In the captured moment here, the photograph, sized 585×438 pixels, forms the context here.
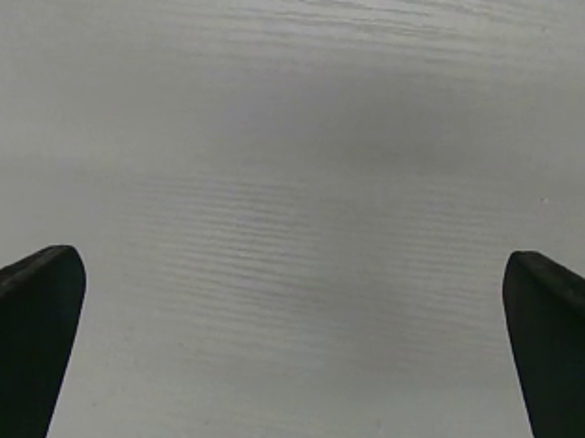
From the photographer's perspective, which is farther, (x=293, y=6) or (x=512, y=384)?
(x=512, y=384)

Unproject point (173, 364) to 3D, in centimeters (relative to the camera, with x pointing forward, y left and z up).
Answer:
(28.5, 4.5, -5.5)

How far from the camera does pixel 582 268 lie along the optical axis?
262mm

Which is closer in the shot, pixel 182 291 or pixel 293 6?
pixel 293 6

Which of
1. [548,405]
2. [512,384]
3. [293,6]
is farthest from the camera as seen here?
[512,384]

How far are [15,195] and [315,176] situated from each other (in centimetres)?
11.2

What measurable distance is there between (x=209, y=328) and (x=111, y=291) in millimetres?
39

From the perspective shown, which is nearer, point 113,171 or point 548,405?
point 548,405

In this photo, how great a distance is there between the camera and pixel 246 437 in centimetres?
28.9

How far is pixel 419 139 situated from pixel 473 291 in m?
0.06

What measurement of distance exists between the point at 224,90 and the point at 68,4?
0.06 metres

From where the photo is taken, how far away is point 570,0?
0.24 m

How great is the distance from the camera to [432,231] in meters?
0.26

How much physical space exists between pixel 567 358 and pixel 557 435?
1.4 cm

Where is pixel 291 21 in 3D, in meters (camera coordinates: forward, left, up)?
(0.252, 0.000, 0.069)

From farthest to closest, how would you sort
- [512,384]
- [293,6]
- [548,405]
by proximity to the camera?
[512,384]
[293,6]
[548,405]

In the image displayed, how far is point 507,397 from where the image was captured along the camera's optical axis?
10.85 inches

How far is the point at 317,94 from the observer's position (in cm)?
25.7

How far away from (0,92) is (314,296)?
13.6 cm

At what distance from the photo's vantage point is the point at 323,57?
0.25 meters

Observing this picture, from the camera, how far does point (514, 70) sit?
0.816ft

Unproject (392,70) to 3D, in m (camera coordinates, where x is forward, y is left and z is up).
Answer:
(0.252, -0.035, 0.052)

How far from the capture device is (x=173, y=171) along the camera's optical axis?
26.8cm
